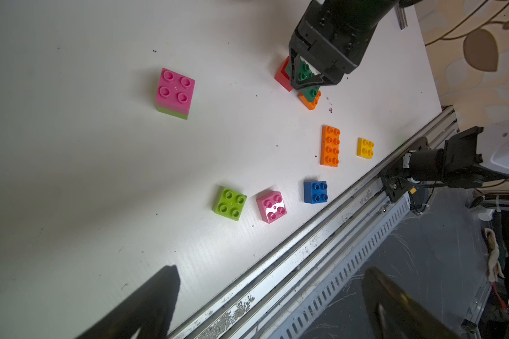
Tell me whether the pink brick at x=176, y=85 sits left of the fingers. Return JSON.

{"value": true}

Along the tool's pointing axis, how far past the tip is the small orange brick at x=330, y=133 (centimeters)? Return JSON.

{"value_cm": 25.0}

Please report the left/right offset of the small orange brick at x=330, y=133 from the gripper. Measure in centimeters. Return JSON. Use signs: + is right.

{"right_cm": 10.5}

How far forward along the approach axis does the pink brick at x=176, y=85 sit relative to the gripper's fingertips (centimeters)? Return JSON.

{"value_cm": 14.6}

